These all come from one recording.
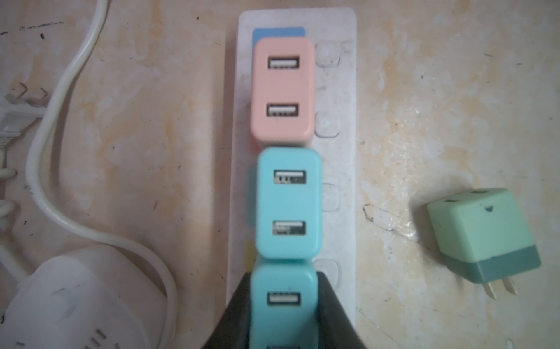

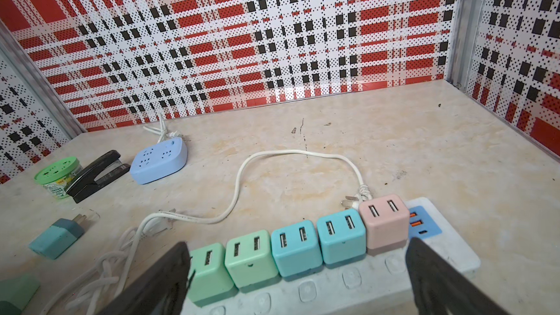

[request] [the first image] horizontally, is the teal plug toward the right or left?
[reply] Right.
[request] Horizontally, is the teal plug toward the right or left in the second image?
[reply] Left.
